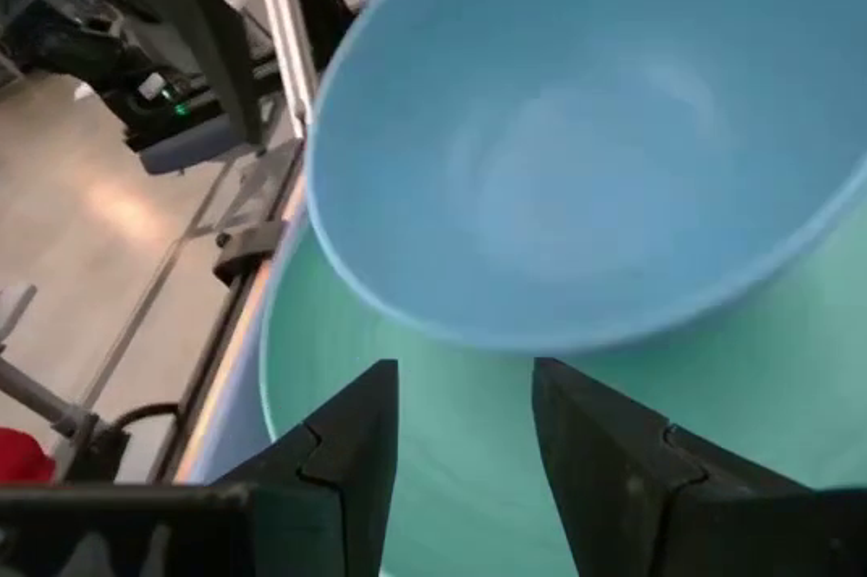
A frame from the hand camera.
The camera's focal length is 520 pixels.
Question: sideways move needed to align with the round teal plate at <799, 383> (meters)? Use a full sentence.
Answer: The side offset from the fingertips to the round teal plate at <799, 383> works out to 0.09 meters right.

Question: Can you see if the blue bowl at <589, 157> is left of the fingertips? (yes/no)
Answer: No.

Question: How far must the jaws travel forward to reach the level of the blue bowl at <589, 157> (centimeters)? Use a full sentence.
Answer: To be level with the blue bowl at <589, 157>, the gripper must still advance 10 centimeters.

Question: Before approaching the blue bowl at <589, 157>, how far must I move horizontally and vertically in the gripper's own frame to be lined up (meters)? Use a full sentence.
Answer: To line the gripper up with the blue bowl at <589, 157> in its own frame, it should move 0.05 meters right and 0.03 meters up.

